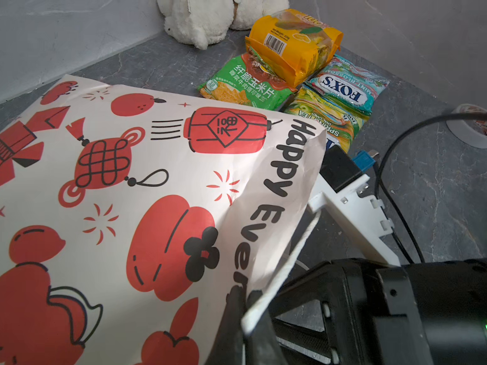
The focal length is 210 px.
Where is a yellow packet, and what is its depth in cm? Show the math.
Location: (295, 42)
Edges: (267, 15), (323, 66)
Size in pixels = √((323 - 267)² + (66 - 15)²) = 76 px
Real size ≈ 14.7 cm
Distance = focal length · real size / size in pixels = 210 · 14.7 / 76 = 40.6 cm
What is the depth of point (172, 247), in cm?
12.1
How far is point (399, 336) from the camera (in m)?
0.100
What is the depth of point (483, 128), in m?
0.421
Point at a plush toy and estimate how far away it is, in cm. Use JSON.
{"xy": [199, 21], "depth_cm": 40.6}
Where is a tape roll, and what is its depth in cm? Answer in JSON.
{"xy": [480, 134], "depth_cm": 39.1}
